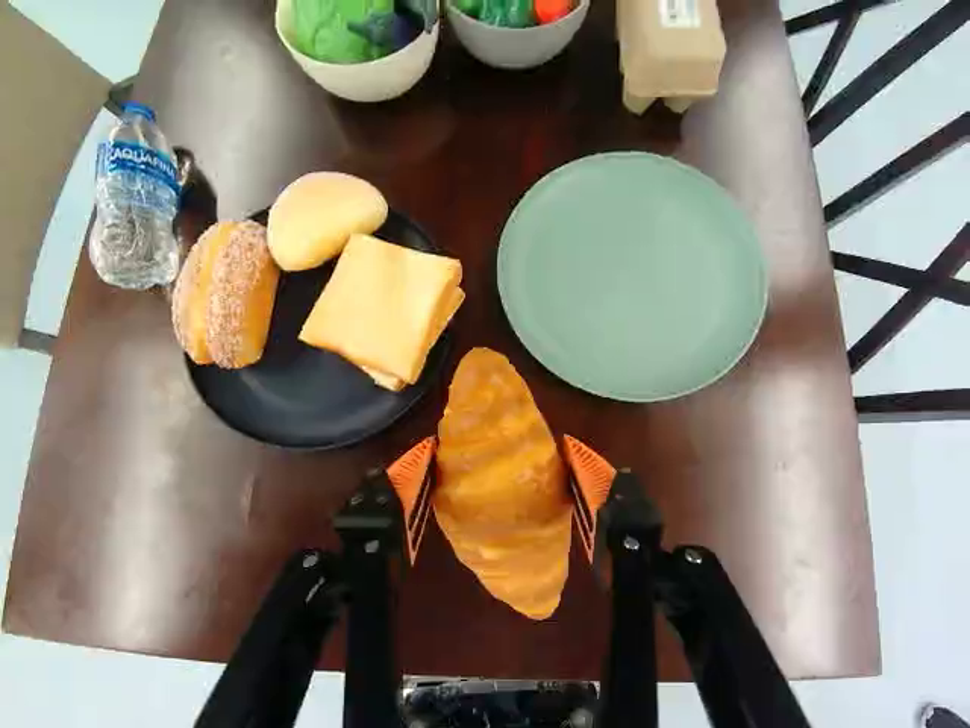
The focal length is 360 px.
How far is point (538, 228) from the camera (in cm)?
35.8
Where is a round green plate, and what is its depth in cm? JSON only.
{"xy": [634, 281], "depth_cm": 35.2}
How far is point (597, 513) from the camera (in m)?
0.137
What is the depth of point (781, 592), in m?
0.305
